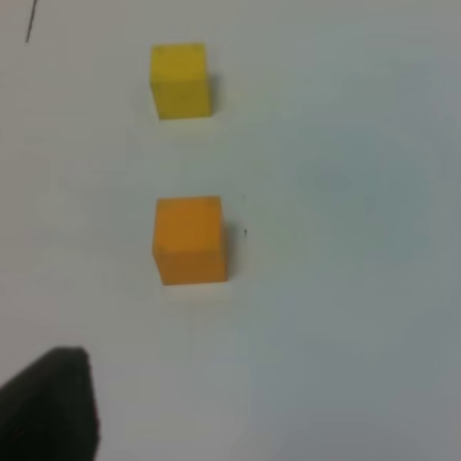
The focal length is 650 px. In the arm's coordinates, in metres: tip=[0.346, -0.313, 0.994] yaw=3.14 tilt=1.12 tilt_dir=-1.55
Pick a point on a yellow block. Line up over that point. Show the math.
Yellow block: pixel (179, 78)
Where the gripper would land: below the image
Error right in the image ≈ -0.086 m
Error up in the image ≈ 0.330 m
Image right, in the arm's axes = (cos(yaw), sin(yaw)) = (cos(3.14), sin(3.14)) = (-1.000, 0.002)
Image up, in the arm's axes = (-sin(yaw), cos(yaw)) = (-0.002, -1.000)
Move = error right × image right + error up × image up = -0.086 × (-1.000, 0.002) + 0.330 × (-0.002, -1.000) = (0.085, -0.330) m
Target = tip + move = (0.346, -0.313) + (0.085, -0.330) = (0.431, -0.643) m
Length of the move = √(0.085² + (-0.330)²) = 0.341 m
Already lined up (within 0.02 m)? 0.341 ≥ 0.02, so no
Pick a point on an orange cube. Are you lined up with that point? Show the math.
Orange cube: pixel (188, 243)
Where the gripper would land: below the image
Error right in the image ≈ -0.067 m
Error up in the image ≈ 0.182 m
Image right, in the arm's axes = (cos(yaw), sin(yaw)) = (cos(3.14), sin(3.14)) = (-1.000, 0.002)
Image up, in the arm's axes = (-sin(yaw), cos(yaw)) = (-0.002, -1.000)
Move = error right × image right + error up × image up = -0.067 × (-1.000, 0.002) + 0.182 × (-0.002, -1.000) = (0.067, -0.182) m
Target = tip + move = (0.346, -0.313) + (0.067, -0.182) = (0.413, -0.495) m
Length of the move = √(0.067² + (-0.182)²) = 0.194 m
Lined up (within 0.02 m)? 0.194 ≥ 0.02, so no
